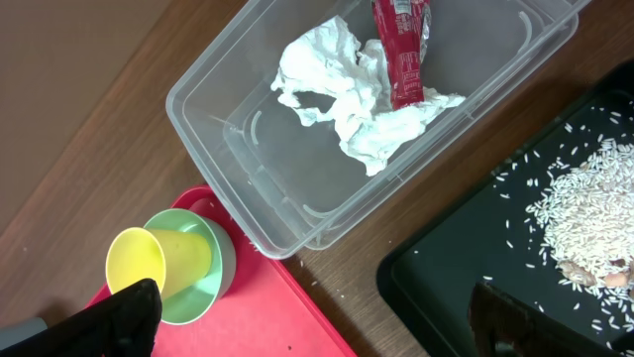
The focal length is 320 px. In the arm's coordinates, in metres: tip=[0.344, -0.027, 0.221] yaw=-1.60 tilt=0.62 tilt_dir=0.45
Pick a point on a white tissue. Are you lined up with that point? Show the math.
White tissue: at (320, 69)
Spot straight below the gripper: (390, 240)
Offset right in the picture ≈ -0.051 m
Offset up in the picture ≈ 0.153 m
Picture right, in the arm's axes = (cos(yaw), sin(yaw)) = (cos(-1.60), sin(-1.60)) = (-0.029, -1.000)
Picture up, in the arm's axes = (-sin(yaw), cos(yaw)) = (1.000, -0.029)
Move = offset right × picture right + offset up × picture up = -0.051 × (-0.029, -1.000) + 0.153 × (1.000, -0.029) = (0.154, 0.047) m
Target = tip + move = (0.344, -0.027) + (0.154, 0.047) = (0.498, 0.020) m
Distance to move = √(0.154² + 0.047²) = 0.161 m
Lined up (within 0.02 m)? 0.161 ≥ 0.02, so no
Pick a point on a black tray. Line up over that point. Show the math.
Black tray: at (430, 273)
Spot straight below the gripper: (390, 240)
Offset right in the picture ≈ 0.036 m
Offset up in the picture ≈ -0.029 m
Picture right, in the arm's axes = (cos(yaw), sin(yaw)) = (cos(-1.60), sin(-1.60)) = (-0.029, -1.000)
Picture up, in the arm's axes = (-sin(yaw), cos(yaw)) = (1.000, -0.029)
Move = offset right × picture right + offset up × picture up = 0.036 × (-0.029, -1.000) + (-0.029) × (1.000, -0.029) = (-0.030, -0.035) m
Target = tip + move = (0.344, -0.027) + (-0.030, -0.035) = (0.314, -0.062) m
Distance to move = √((-0.030)² + (-0.035)²) = 0.046 m
Lined up to begin with (within 0.02 m)? 0.046 ≥ 0.02, so no
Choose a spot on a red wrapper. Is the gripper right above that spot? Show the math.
Red wrapper: at (401, 15)
Spot straight below the gripper: (390, 240)
Offset right in the picture ≈ 0.019 m
Offset up in the picture ≈ 0.210 m
Picture right, in the arm's axes = (cos(yaw), sin(yaw)) = (cos(-1.60), sin(-1.60)) = (-0.029, -1.000)
Picture up, in the arm's axes = (-sin(yaw), cos(yaw)) = (1.000, -0.029)
Move = offset right × picture right + offset up × picture up = 0.019 × (-0.029, -1.000) + 0.210 × (1.000, -0.029) = (0.209, -0.025) m
Target = tip + move = (0.344, -0.027) + (0.209, -0.025) = (0.553, -0.052) m
Distance to move = √(0.209² + (-0.025)²) = 0.210 m
Lined up (within 0.02 m)? 0.210 ≥ 0.02, so no
